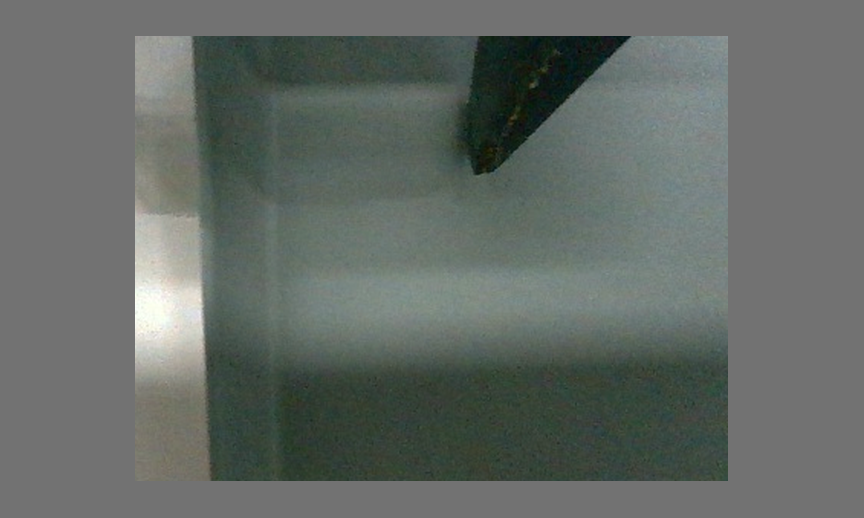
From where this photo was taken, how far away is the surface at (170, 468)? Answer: About 103 mm
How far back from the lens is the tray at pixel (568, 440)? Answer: About 115 mm
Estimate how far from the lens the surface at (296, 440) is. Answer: About 105 mm
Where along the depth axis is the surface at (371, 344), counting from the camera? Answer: About 106 mm
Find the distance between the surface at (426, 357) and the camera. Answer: About 108 mm
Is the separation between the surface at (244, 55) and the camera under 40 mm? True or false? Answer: False
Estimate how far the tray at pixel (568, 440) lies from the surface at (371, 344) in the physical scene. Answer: About 41 mm
